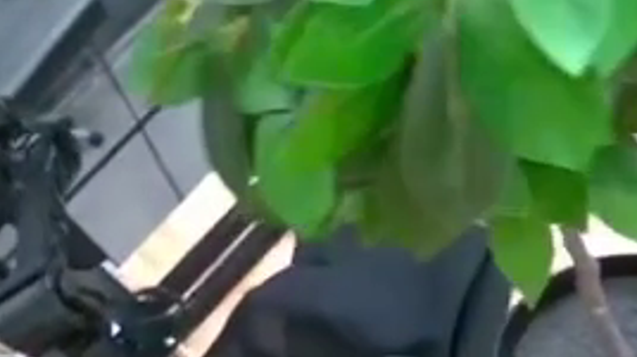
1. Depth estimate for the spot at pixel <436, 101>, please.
Depth: 18.9 centimeters.
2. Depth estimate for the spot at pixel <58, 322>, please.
Depth: 64.1 centimeters.
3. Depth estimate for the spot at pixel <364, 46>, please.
Depth: 18.5 centimeters.
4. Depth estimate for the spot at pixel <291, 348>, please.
Depth: 60.9 centimeters.
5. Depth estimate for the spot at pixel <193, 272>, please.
Depth: 78.5 centimeters.
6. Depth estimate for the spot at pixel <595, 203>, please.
Depth: 23.4 centimeters.
